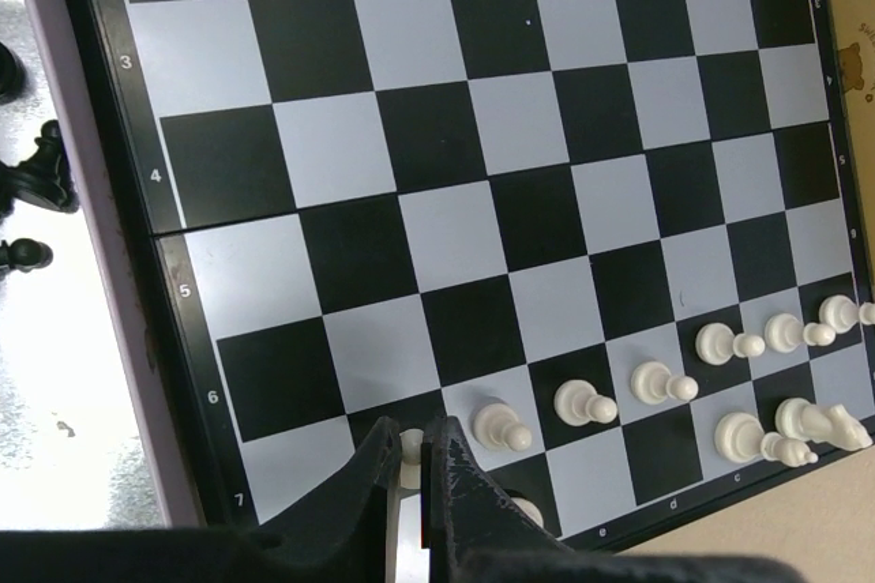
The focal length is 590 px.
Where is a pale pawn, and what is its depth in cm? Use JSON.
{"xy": [656, 384], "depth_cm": 21.0}
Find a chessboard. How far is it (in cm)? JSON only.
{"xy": [468, 191], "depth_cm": 19.2}
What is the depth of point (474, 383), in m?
0.194
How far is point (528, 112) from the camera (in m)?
0.198
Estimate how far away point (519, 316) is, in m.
0.199
